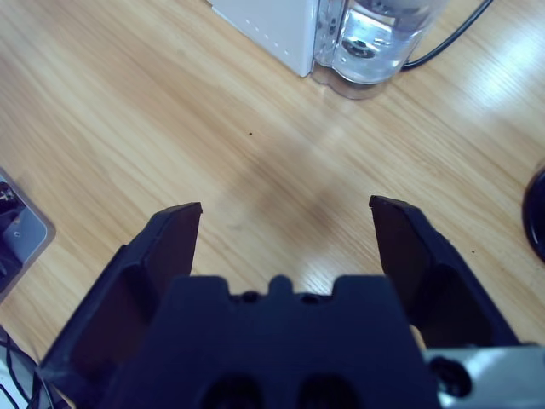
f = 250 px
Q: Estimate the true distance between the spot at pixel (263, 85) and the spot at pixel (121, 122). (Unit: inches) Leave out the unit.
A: 5.8
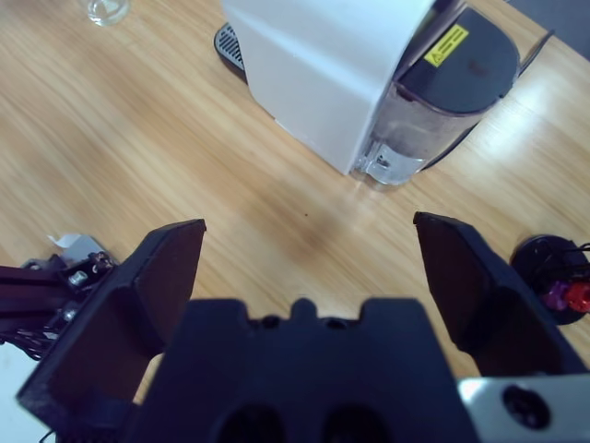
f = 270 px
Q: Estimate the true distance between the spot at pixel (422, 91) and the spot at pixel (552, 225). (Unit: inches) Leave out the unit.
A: 11.8
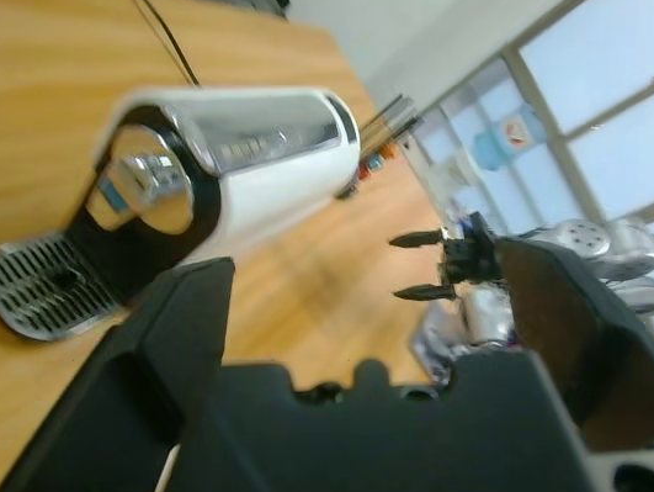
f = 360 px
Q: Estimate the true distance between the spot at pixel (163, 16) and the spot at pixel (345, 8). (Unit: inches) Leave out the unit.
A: 82.2
